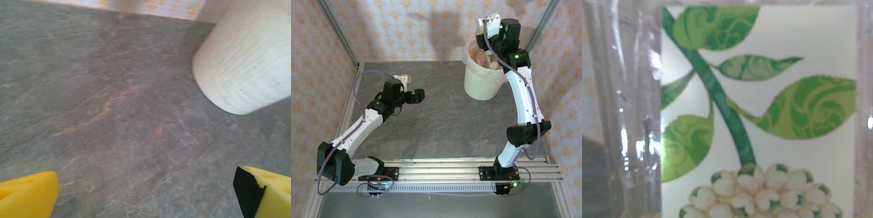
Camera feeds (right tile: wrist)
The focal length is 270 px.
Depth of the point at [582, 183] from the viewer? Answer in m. 0.573
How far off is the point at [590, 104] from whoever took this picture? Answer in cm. 59.5
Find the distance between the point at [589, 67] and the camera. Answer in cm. 53.2
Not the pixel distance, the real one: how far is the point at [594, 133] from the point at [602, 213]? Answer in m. 0.202
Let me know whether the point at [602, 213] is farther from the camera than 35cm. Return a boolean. True
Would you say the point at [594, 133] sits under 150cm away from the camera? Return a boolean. True
